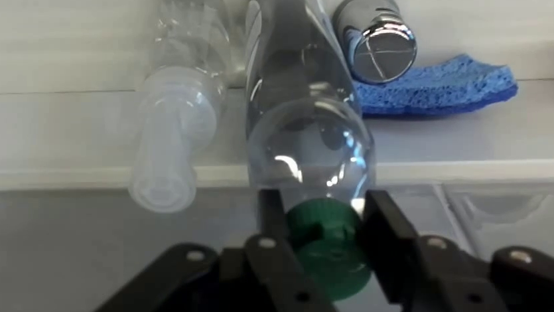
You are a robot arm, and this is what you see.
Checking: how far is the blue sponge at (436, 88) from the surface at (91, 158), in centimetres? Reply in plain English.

As the crow flies, the blue sponge at (436, 88) to the surface at (91, 158) is 21.5 cm.

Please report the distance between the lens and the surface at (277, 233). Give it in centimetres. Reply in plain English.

The camera sees the surface at (277, 233) at a depth of 13.4 cm.

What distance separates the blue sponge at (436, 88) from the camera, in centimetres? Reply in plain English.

The depth at the blue sponge at (436, 88) is 30.7 cm.

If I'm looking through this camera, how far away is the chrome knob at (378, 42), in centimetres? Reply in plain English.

From where the picture was taken, the chrome knob at (378, 42) is about 30.0 cm away.

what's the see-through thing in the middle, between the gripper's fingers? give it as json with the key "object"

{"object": "bottle"}

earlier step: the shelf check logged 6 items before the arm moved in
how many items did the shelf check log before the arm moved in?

6 items

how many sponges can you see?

just one

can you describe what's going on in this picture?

a dark gripper is reaching toward a clear bottle with a green cap, which is pointing toward the camera. around it on a pale surface are a clear container with a whitish nozzle-like top, a shiny chrome piece and a blue sponge. the area nearer the gripper is grey.

